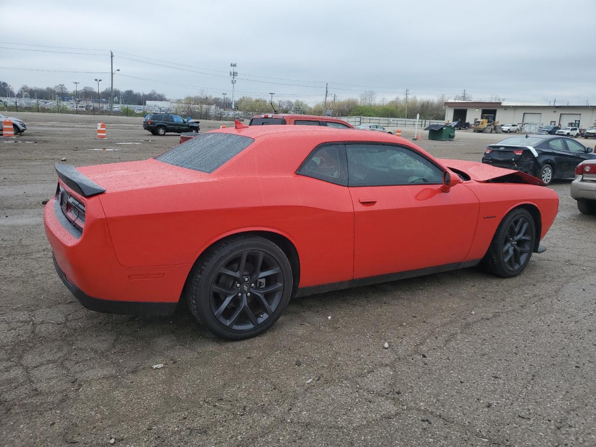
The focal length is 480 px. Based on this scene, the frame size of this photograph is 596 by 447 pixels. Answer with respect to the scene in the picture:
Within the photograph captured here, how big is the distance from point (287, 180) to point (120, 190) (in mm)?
1187

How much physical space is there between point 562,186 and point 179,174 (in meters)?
13.2

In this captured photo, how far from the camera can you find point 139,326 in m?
3.64

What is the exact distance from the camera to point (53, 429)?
7.97ft

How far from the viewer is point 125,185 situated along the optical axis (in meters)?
3.16

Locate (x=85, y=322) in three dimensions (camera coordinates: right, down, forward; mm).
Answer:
(-1630, 759, 3648)

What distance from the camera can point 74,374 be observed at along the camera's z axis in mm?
2936

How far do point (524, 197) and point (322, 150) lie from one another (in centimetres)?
243

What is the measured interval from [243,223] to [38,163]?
12.5m

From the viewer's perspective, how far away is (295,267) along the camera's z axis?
3.67m

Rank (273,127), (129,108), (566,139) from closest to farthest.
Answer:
(273,127)
(566,139)
(129,108)

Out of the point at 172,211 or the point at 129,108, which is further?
the point at 129,108

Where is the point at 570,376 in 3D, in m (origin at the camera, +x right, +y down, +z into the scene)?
(1.79, 1.01, 3.13)

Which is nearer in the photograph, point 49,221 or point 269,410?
point 269,410

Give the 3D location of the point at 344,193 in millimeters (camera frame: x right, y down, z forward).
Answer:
(372, -243, 3785)

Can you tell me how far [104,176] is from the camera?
3500 millimetres

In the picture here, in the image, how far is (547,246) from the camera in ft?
21.4

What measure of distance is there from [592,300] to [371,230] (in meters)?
2.38

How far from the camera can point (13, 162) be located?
13375mm

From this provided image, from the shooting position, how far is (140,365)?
3070 millimetres

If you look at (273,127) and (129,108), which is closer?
(273,127)

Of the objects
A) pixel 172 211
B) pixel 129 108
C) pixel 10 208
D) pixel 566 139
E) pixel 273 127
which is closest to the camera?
pixel 172 211

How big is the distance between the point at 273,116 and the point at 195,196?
7602mm
